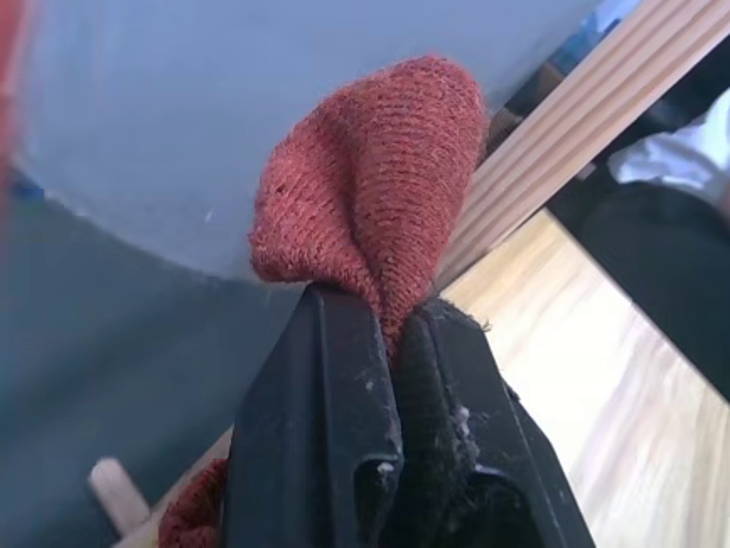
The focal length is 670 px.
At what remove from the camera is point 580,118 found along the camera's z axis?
0.407m

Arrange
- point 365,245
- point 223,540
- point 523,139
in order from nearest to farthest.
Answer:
point 223,540
point 365,245
point 523,139

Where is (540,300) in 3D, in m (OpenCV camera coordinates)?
(0.108, 0.017, 0.418)

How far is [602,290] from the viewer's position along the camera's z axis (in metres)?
0.472

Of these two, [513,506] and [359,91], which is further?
[359,91]

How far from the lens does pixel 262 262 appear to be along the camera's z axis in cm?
9.4

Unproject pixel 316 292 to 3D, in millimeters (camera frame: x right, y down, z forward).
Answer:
(-6, 2, 80)

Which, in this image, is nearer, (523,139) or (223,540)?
(223,540)

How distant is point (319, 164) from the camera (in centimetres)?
10.0

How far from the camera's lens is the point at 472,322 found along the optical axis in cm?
8.3

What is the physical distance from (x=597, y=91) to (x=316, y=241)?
354 millimetres

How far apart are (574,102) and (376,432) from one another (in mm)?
380

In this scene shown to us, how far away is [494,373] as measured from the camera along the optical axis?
0.245 feet

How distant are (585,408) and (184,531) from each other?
329 millimetres

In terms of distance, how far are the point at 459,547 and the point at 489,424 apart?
1.2 centimetres

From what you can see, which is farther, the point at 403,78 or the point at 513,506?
the point at 403,78

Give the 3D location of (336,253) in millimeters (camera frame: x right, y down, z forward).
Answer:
(-4, -3, 88)

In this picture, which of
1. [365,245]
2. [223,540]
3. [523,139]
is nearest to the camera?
[223,540]

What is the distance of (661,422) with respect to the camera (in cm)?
39.6

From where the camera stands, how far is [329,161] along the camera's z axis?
0.329ft

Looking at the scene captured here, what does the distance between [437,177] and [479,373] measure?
0.109ft

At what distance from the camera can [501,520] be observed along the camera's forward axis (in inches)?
2.44

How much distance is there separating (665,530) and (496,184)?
22.3cm
